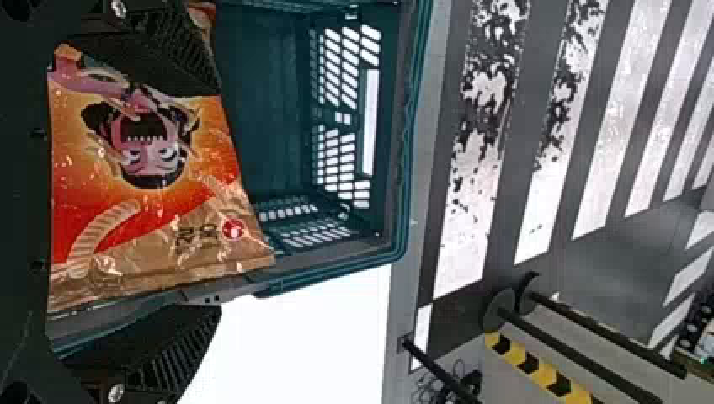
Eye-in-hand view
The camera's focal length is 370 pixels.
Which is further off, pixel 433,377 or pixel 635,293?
pixel 635,293

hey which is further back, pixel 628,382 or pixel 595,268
pixel 595,268

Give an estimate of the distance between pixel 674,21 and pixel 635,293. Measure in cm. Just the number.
308

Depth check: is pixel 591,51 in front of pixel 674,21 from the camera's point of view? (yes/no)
yes

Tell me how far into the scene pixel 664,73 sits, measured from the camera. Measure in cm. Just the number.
277

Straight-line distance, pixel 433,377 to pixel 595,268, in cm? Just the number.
201

